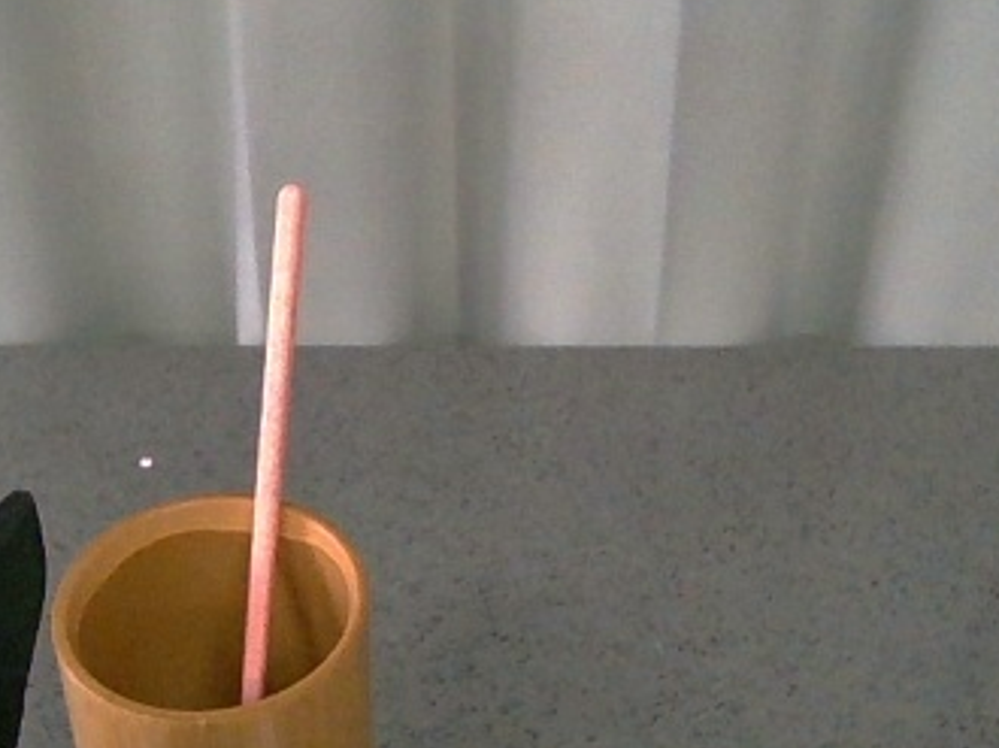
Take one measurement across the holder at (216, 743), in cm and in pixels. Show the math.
Physical size: about 7.4 cm
Edge pixels: (77, 738), (370, 729)
Size in pixels = sqrt((370 - 77)^2 + (738 - 729)^2) = 293 px
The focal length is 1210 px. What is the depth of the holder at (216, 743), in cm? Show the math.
Distance from the camera = focal length * physical size / size in pixels = 1210 * 7.4 / 293 = 30.6 cm
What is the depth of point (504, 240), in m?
0.628
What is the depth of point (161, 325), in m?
0.683
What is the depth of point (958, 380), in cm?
60.7
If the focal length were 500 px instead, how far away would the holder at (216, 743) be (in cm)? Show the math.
Distance from the camera = focal length * physical size / size in pixels = 500 * 7.4 / 293 = 12.6 cm
